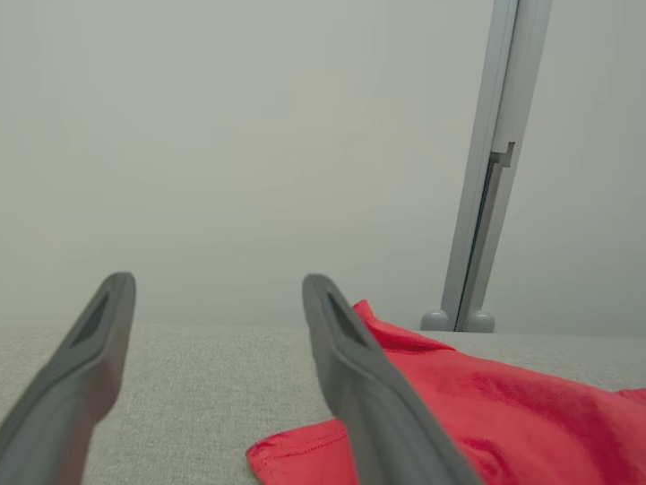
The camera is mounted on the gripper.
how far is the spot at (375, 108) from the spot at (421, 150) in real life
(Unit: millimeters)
Close to 87 mm.

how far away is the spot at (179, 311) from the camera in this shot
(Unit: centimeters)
68.7 cm.

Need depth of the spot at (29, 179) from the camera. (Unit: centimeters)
It's about 59.6 cm away.

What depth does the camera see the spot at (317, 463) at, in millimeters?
Looks like 253 mm.

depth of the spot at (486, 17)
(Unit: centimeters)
Around 60.4 cm.

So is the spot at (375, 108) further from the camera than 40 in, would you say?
No.

